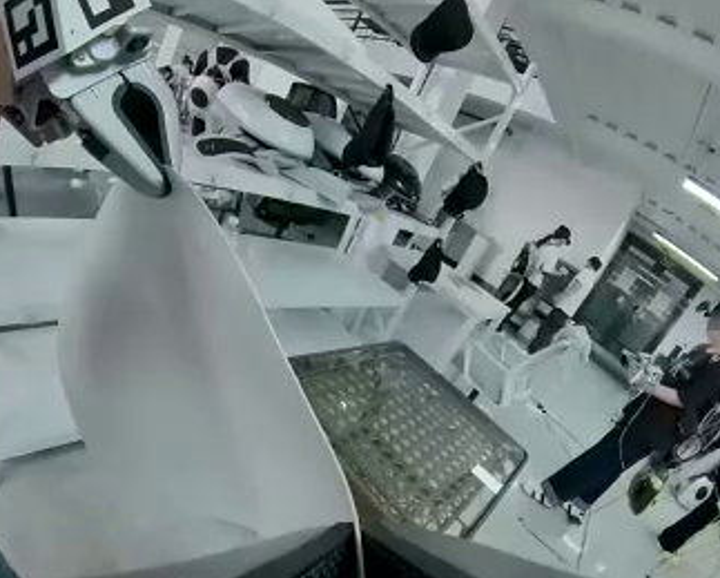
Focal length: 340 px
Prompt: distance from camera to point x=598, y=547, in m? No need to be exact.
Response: 1.4

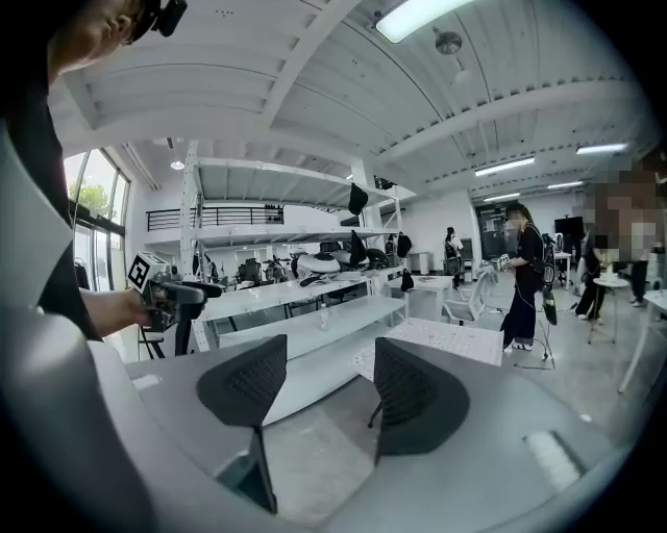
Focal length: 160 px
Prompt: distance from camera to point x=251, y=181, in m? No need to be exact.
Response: 1.0

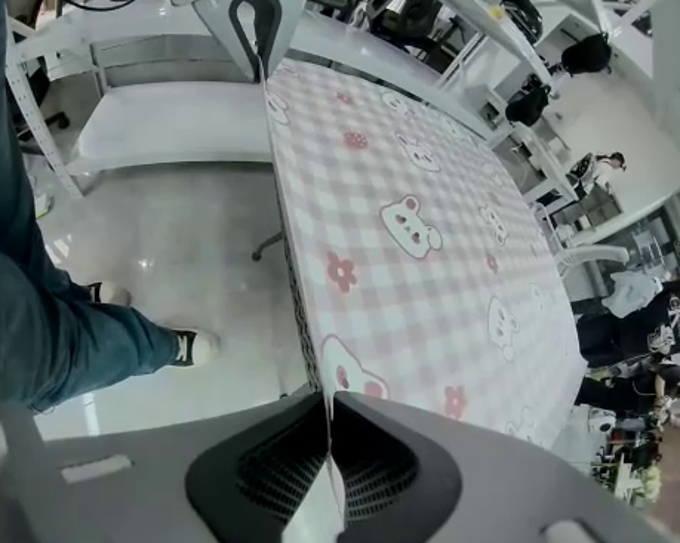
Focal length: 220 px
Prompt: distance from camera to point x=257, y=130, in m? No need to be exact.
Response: 0.8

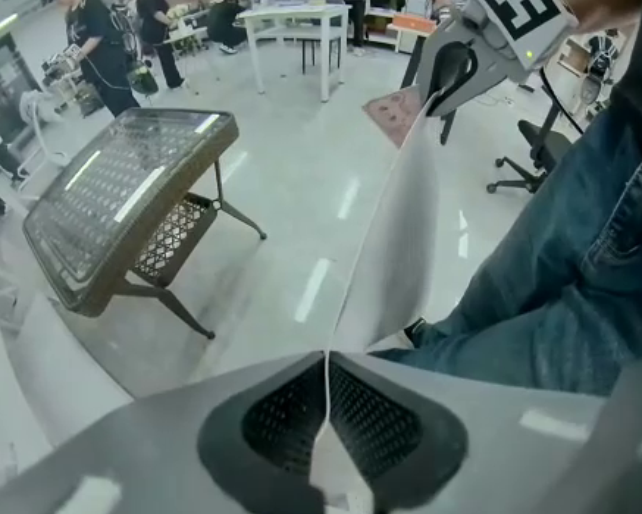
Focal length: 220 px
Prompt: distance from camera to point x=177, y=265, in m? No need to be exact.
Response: 0.7

